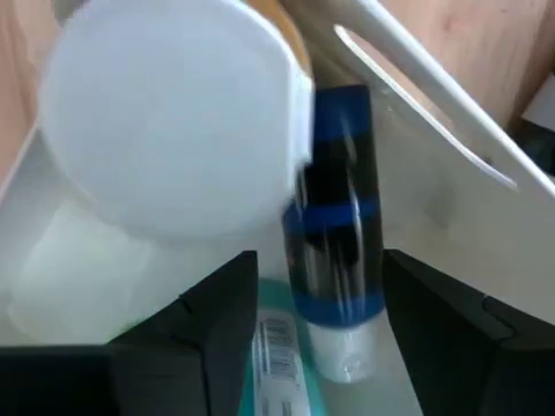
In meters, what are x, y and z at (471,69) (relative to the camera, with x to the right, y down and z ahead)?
(0.073, -0.052, 0.137)

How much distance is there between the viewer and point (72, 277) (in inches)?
6.47

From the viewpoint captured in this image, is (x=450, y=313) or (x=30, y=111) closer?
(x=450, y=313)

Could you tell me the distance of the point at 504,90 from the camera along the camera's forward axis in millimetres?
141

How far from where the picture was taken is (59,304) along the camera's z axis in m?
0.170

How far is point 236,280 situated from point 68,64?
52mm

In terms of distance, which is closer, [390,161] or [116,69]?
[116,69]

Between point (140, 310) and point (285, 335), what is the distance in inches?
3.09

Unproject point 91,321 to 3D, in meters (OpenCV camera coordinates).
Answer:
(-0.085, 0.052, 0.176)

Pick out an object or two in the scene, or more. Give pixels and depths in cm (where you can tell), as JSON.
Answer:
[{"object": "blue-and-black bottle", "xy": [330, 266], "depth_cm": 11.6}, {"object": "white cap", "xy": [174, 116]}]

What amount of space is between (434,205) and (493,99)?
0.048 metres

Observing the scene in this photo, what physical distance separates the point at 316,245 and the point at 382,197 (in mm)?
55

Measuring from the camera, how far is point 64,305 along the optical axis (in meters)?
0.171

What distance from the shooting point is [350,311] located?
0.118 metres

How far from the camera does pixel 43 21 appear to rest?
0.121 metres

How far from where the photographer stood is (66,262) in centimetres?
16.1

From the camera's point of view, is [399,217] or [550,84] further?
[399,217]

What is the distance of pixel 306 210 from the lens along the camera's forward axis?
0.113 m
